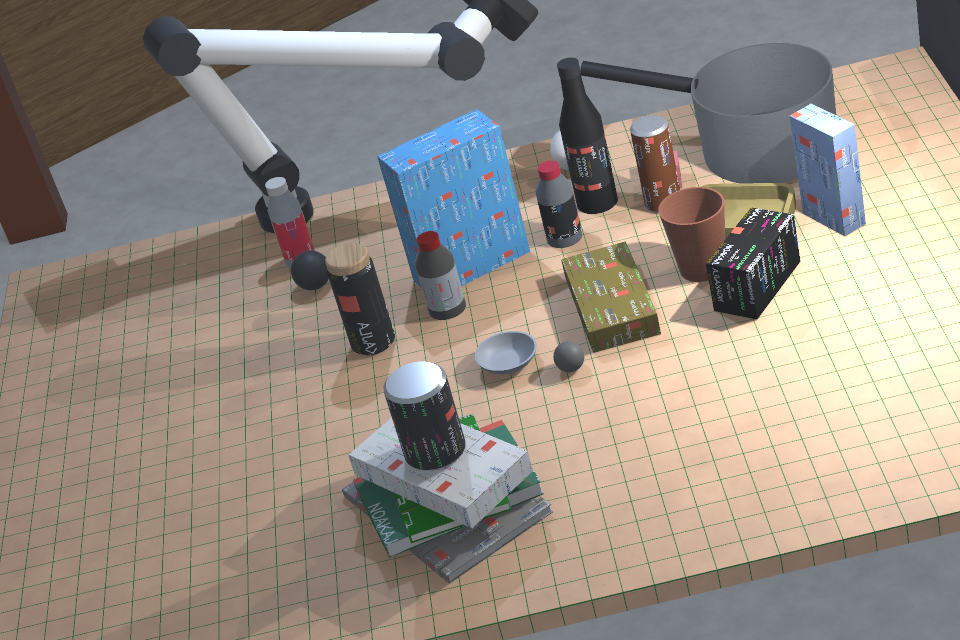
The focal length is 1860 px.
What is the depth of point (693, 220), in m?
2.49
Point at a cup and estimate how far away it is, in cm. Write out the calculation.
Pixel: (694, 228)
Endpoints: (691, 187), (691, 280)
Size in the image = 280 - 187 = 93 px
Physical size ≈ 12.4 cm
Distance from the camera = focal length * physical size / size in the image = 1860 * 12.4 / 93 = 248.0 cm
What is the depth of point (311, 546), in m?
2.22
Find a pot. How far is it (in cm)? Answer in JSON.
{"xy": [745, 94], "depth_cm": 275.1}
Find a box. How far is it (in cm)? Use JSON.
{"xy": [448, 485], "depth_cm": 213.3}
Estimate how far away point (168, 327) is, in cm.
266.1
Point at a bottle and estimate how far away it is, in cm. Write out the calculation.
Pixel: (438, 278)
Endpoints: (425, 232), (450, 318)
Size in the image = sqrt((450 - 425)^2 + (318 - 232)^2) = 90 px
Physical size ≈ 12.7 cm
Distance from the camera = focal length * physical size / size in the image = 1860 * 12.7 / 90 = 262.5 cm
